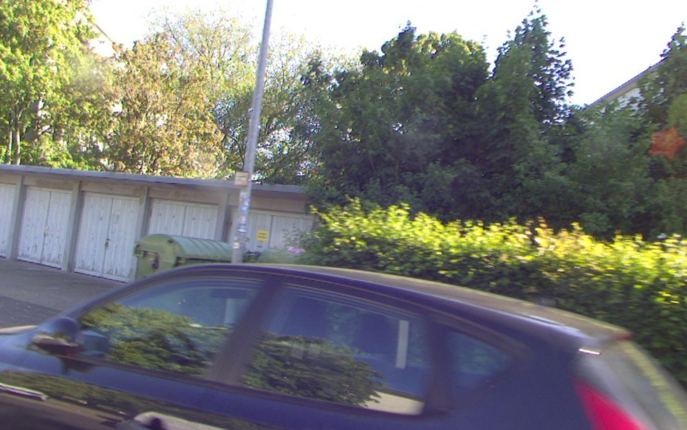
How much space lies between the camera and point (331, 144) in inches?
523

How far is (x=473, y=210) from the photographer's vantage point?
12.8 m

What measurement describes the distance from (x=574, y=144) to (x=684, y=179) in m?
2.74

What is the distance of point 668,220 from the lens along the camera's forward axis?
10.3 metres

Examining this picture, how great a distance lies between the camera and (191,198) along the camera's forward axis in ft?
52.0

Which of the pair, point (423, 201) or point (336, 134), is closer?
point (423, 201)

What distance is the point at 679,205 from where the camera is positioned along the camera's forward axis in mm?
10255

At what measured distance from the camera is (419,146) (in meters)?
13.3

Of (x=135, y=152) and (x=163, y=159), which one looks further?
(x=135, y=152)

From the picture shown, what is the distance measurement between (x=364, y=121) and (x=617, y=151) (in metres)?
4.51

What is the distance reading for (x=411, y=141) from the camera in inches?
472

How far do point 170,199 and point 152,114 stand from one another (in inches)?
512

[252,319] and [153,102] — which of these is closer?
[252,319]

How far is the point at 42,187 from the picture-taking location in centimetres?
1909

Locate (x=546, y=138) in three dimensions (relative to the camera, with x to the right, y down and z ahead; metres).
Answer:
(4.12, -1.48, 12.52)

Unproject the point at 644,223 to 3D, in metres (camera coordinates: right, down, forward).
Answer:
(5.50, 0.16, 11.14)

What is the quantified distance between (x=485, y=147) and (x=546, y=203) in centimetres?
215

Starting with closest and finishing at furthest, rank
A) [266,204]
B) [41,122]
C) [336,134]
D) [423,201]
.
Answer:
1. [423,201]
2. [336,134]
3. [266,204]
4. [41,122]

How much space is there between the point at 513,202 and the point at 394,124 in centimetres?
275

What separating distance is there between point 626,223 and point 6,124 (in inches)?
1373

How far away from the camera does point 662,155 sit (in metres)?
11.8

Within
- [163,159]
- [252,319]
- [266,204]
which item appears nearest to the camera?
[252,319]

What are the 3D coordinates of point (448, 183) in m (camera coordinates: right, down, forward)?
(1.94, -0.55, 11.38)
